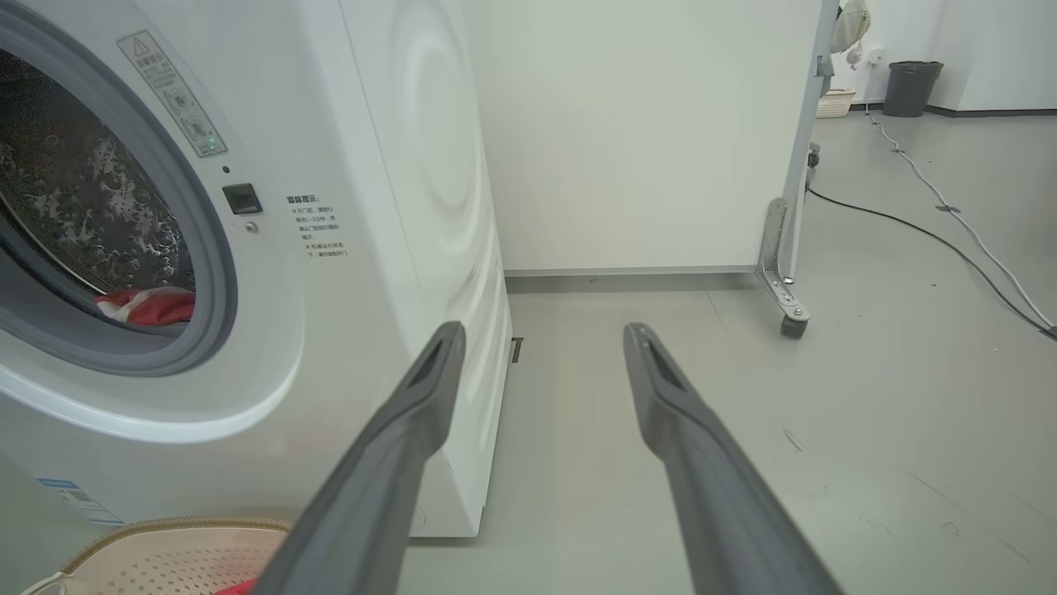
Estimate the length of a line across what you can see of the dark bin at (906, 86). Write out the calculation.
True size ≈ 22.5 cm
Edges: (888, 84), (932, 91)
Apparent size = √((932 − 888)² + (91 − 84)²) = 45 px
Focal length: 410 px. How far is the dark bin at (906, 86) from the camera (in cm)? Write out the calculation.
Depth = focal length × true size / apparent size = 410 × 22.5 / 45 = 205.0 cm
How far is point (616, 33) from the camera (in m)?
0.666
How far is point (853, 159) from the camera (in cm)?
166.6
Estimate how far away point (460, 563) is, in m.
0.485
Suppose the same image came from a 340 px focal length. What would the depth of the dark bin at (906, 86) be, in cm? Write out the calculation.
Depth = focal length × true size / apparent size = 340 × 22.5 / 45 = 170.0 cm
